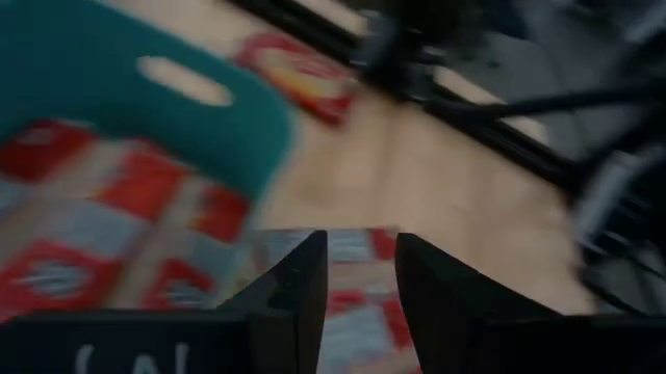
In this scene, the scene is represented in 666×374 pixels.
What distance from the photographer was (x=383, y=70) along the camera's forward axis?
51.2 centimetres

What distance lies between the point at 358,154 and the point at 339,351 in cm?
23.7

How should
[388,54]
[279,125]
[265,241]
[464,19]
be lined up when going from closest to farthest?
[279,125] < [265,241] < [464,19] < [388,54]

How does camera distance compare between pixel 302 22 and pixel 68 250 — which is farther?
pixel 302 22

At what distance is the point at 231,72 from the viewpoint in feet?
0.780

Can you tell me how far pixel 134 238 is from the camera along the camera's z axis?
0.212 m

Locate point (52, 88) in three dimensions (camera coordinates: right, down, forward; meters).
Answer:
(-0.200, -0.072, 0.236)

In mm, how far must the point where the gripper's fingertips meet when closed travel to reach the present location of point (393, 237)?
257

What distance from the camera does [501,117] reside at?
1.743 feet

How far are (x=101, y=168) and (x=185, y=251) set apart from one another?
0.268 feet

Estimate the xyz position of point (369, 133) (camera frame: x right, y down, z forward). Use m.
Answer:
(0.047, -0.076, 0.452)

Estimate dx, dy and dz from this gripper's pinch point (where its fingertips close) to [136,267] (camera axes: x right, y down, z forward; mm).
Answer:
(-132, 28, 95)

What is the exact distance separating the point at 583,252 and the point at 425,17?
421 mm

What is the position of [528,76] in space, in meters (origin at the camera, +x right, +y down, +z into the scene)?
(1.937, -1.144, 3.352)

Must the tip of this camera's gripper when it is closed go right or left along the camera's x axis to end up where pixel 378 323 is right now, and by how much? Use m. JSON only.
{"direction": "right", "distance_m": 0.026}

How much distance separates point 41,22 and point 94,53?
3.2 cm

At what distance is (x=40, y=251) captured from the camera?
18.9 cm

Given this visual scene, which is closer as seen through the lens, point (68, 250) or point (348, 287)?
point (68, 250)

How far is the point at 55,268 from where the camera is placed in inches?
7.36

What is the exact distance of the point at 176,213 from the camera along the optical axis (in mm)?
234

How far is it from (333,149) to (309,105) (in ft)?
0.212

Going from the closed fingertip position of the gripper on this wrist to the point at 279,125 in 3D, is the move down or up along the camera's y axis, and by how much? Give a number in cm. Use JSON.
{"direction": "up", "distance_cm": 6.5}

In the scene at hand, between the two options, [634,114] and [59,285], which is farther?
[634,114]

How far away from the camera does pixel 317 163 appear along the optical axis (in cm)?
38.3

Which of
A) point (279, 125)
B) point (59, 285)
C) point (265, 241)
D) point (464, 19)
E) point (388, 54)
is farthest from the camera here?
point (388, 54)

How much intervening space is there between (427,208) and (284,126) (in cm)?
24.6

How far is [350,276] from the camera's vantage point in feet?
1.000
